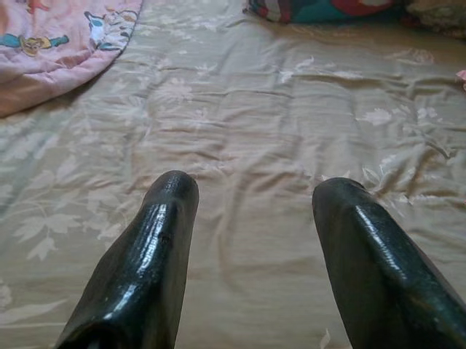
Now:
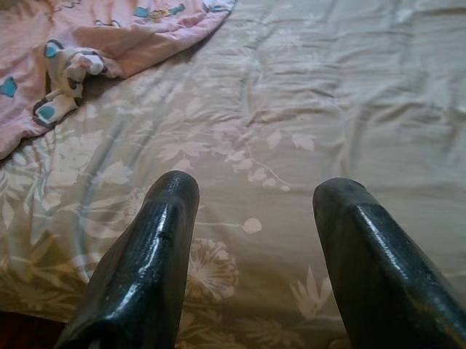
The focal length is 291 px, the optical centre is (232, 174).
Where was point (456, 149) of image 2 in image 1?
hidden
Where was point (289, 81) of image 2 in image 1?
[176, 140]
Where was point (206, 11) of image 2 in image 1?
[94, 47]
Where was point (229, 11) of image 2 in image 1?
[121, 50]
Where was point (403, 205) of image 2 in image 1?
[270, 284]
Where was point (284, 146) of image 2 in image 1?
hidden
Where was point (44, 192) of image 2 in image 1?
out of view
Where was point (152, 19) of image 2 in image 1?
[27, 48]
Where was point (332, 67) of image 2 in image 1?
[219, 126]
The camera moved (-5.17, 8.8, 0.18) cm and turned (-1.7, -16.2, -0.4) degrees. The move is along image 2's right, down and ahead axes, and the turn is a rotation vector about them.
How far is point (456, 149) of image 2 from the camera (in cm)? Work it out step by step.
In image 1: hidden, so can't triangulate
Depth by eye ≈ 36.3 cm
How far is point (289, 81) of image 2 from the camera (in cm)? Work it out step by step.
In image 1: (176, 140)
Lens distortion: small
Without the rotation = (176, 140) rotated by (1.7, 16.2, 0.4) degrees = (259, 132)
Shift in y = 132 - 81 = 51 px
Pixels from centre = 132 - 174 = -42 px
Depth = (focal length * move down - pixels from centre * move ahead) / shift = (291 * 8.8 - (-42) * 0.18) / 51 = (2560.8 - (-7.56)) / 51 = 2568.36 / 51 = 50.4 cm
